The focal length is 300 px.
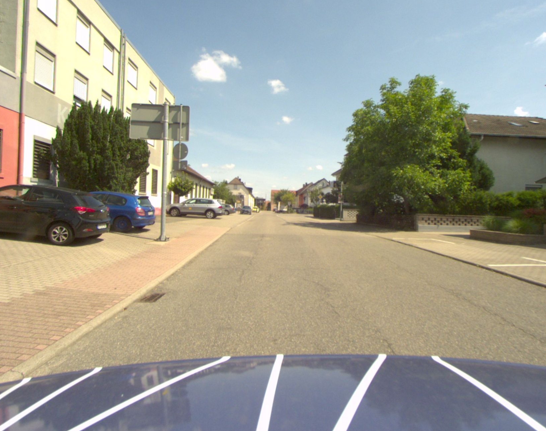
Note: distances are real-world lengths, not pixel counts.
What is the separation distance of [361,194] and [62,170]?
17018 mm

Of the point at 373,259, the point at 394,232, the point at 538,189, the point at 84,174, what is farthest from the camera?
the point at 538,189

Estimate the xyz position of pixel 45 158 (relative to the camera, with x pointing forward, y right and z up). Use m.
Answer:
(12.39, -9.18, 2.32)

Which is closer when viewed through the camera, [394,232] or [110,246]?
[110,246]

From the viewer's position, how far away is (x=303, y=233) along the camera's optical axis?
15466 mm

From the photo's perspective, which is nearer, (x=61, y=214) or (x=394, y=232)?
(x=61, y=214)

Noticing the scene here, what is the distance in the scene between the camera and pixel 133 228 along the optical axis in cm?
1117

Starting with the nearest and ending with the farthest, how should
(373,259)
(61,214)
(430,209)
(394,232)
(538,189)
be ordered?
1. (61,214)
2. (373,259)
3. (430,209)
4. (394,232)
5. (538,189)

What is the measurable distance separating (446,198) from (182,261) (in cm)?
1580

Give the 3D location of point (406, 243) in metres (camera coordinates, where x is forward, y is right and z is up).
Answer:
(12.15, 5.43, -1.13)

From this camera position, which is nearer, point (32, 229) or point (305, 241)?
point (32, 229)

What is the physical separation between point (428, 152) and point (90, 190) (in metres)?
17.7

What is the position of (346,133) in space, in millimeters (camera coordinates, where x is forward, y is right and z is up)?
(22162, 5538, 6127)

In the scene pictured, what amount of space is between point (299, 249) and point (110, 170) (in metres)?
8.50

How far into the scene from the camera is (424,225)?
55.4 feet

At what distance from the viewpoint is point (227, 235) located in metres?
13.9

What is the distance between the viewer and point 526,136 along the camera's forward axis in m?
19.2

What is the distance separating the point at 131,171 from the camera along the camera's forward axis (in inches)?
542

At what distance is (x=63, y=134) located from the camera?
1358 centimetres

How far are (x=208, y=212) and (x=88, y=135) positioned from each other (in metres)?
12.6

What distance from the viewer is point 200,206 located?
80.0 feet

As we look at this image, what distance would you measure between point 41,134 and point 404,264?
47.2ft

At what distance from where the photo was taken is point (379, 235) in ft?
53.5
